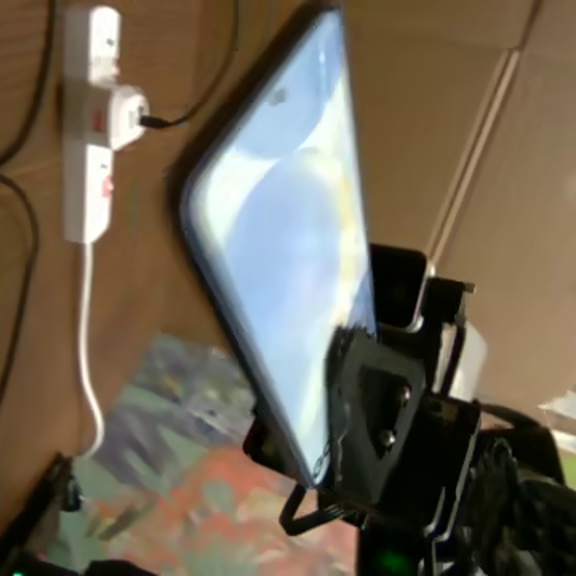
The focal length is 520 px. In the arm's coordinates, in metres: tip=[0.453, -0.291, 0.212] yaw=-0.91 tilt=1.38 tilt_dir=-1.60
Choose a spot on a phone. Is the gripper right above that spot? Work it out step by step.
Phone: pixel (272, 202)
Where the gripper would land: left of the picture
Offset right in the picture ≈ 0.050 m
Offset up in the picture ≈ 0.014 m
Picture right, in the arm's axes = (cos(yaw), sin(yaw)) = (cos(-0.91), sin(-0.91)) = (0.614, -0.790)
Picture up, in the arm's axes = (-sin(yaw), cos(yaw)) = (0.790, 0.614)
Move = offset right × picture right + offset up × picture up = 0.050 × (0.614, -0.790) + 0.014 × (0.790, 0.614) = (0.042, -0.031) m
New position = tip + move = (0.453, -0.291) + (0.042, -0.031) = (0.495, -0.322) m
Length of the move = √(0.042² + (-0.031)²) = 0.052 m
Lined up (within 0.02 m)? 0.052 ≥ 0.02, so no
